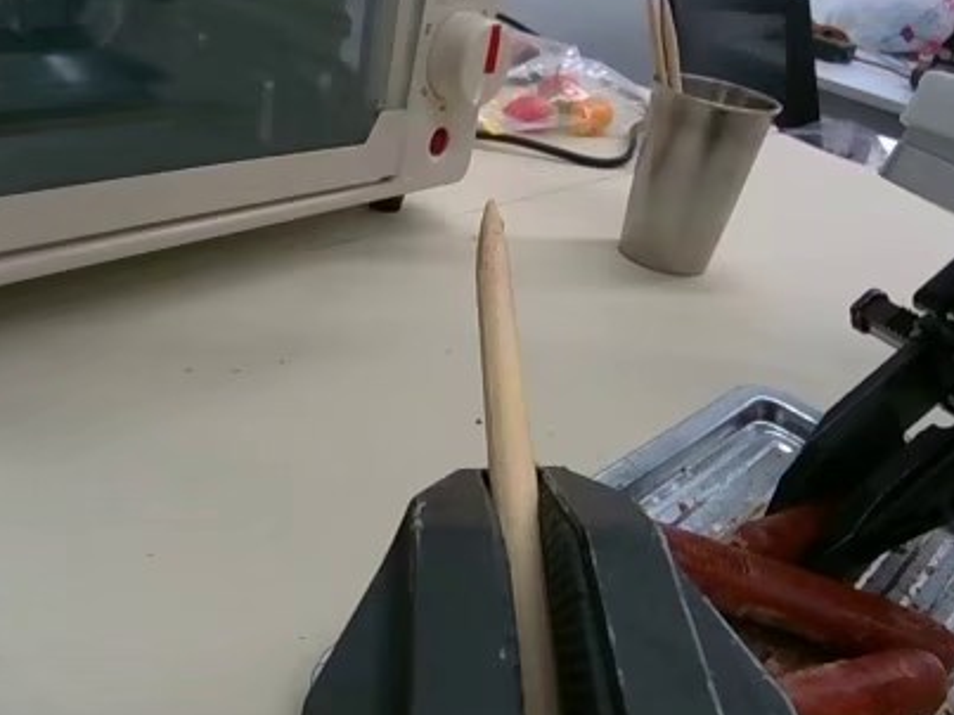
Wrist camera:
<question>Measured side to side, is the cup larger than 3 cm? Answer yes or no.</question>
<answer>Yes</answer>
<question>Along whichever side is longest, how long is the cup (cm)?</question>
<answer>Approx. 10.5 cm</answer>
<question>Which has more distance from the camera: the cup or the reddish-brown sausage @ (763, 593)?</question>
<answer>The cup</answer>
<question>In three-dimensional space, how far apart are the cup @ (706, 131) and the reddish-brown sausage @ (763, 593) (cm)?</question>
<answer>Approx. 29.6 cm</answer>
